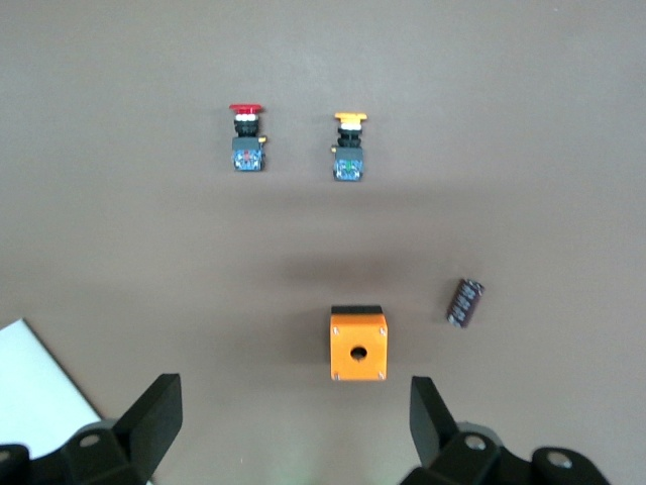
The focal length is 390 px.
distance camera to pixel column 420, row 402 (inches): 5.2
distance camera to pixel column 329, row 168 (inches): 19.7
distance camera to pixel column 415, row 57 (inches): 18.2
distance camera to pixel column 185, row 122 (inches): 19.3
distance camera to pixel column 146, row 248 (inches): 21.1
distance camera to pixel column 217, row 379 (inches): 23.3
